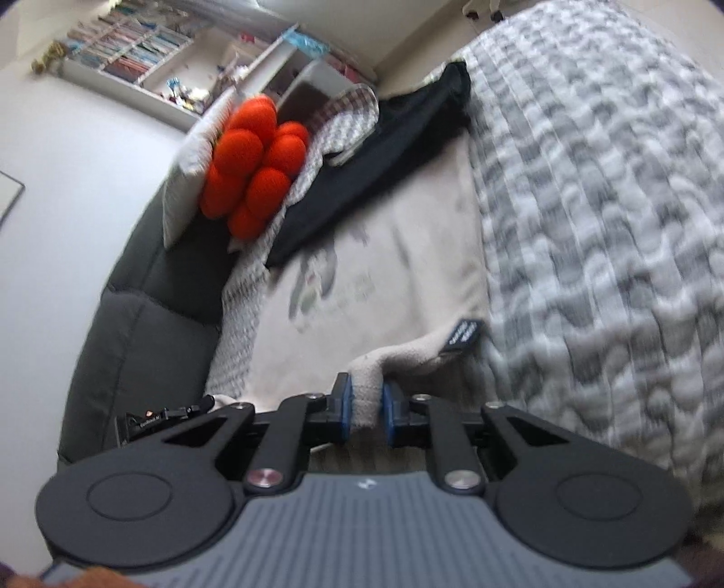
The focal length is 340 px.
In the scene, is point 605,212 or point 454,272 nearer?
point 605,212

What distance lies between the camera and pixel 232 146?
700 millimetres

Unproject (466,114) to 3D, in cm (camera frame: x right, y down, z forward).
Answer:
(8.8, -16.1, 24.9)

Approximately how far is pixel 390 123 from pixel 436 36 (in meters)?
1.775

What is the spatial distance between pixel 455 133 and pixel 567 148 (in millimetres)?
115

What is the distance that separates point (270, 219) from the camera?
2.701ft

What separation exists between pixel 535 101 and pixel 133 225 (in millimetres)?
1373

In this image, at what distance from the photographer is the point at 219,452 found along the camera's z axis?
0.063 metres

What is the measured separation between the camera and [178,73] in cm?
142.0

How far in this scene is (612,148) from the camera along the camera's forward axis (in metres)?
0.140

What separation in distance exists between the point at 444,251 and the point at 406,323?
0.057 metres

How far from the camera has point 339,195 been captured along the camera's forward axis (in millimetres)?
418

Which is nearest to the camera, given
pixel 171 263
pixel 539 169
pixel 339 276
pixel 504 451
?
pixel 504 451

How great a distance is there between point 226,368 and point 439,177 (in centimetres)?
61.1

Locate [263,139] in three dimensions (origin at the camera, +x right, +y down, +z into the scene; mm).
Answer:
(-252, -402, 745)

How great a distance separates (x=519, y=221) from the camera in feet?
0.610

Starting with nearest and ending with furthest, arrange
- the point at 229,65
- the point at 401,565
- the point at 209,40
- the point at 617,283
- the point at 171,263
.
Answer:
the point at 401,565, the point at 617,283, the point at 171,263, the point at 229,65, the point at 209,40

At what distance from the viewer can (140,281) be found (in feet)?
2.925

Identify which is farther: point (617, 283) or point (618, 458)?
point (617, 283)

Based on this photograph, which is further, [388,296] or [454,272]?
[388,296]

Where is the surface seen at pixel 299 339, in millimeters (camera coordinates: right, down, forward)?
(-72, 43, 367)

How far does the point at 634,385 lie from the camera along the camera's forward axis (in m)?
0.105

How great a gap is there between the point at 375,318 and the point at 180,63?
216.2 cm
